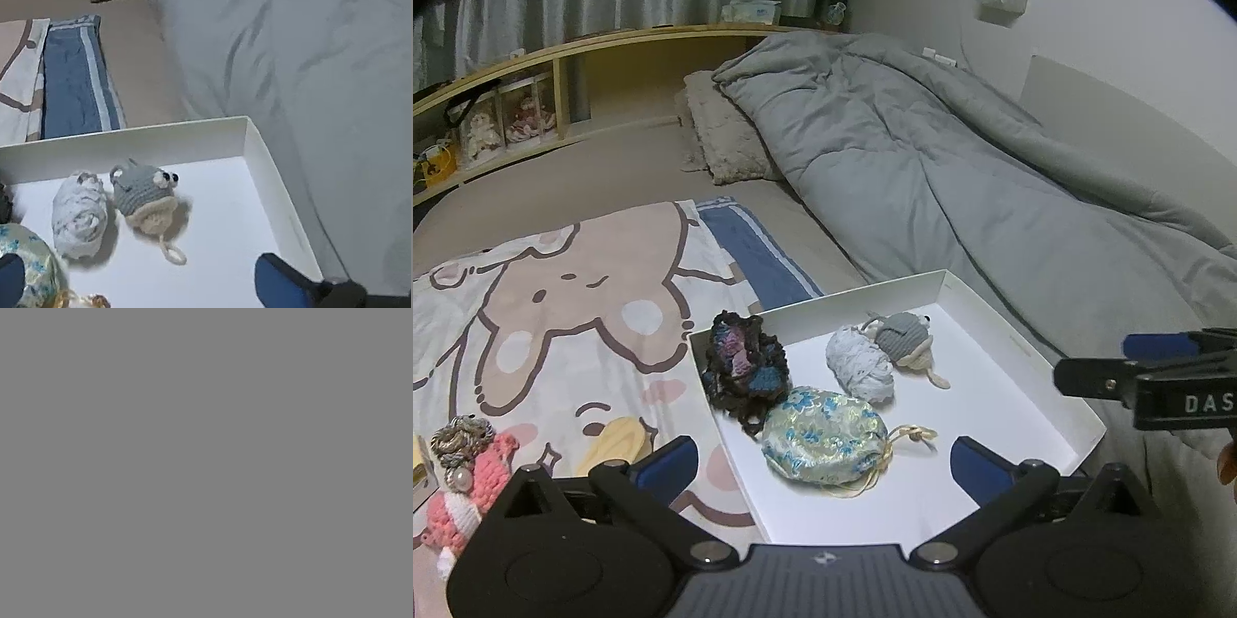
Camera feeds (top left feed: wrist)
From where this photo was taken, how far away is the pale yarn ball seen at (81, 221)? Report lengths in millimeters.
About 329 millimeters.
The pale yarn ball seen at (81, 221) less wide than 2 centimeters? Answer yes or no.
No.
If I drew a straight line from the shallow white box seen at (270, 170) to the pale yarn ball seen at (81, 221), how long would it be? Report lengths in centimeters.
About 16.6 centimeters.
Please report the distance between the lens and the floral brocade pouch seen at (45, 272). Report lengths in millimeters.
About 305 millimeters.
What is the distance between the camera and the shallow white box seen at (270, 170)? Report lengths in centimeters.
About 35.3 centimeters.
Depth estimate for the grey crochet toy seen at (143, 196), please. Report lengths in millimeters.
About 338 millimeters.
